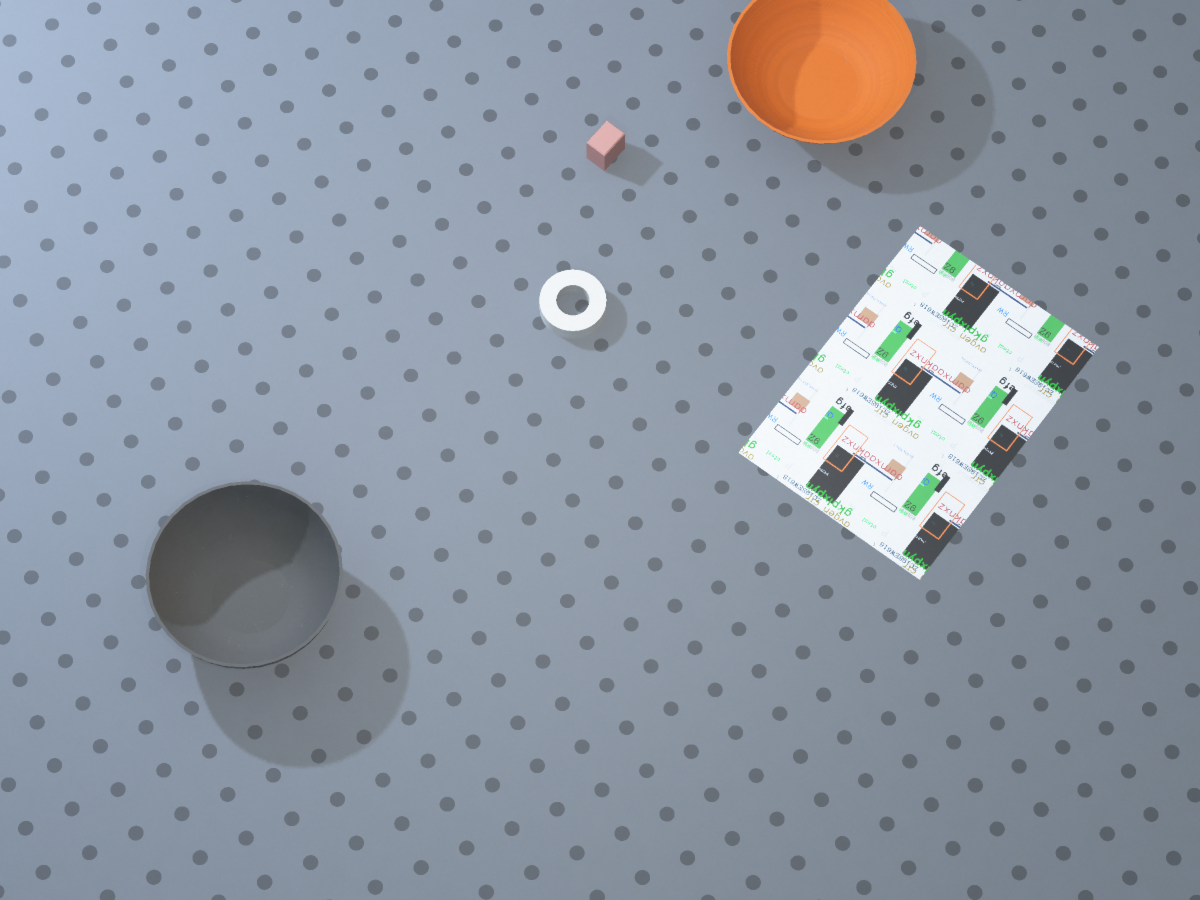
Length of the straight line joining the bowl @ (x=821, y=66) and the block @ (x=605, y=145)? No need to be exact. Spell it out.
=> Twenty-four centimetres.
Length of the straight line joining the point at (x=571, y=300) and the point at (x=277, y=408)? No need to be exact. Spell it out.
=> Thirty centimetres.
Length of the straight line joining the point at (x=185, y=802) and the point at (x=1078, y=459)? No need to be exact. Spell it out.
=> Eighty-nine centimetres.
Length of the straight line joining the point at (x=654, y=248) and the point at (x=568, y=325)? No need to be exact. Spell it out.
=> Twelve centimetres.
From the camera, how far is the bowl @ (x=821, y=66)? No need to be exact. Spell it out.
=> Three hundred forty centimetres.
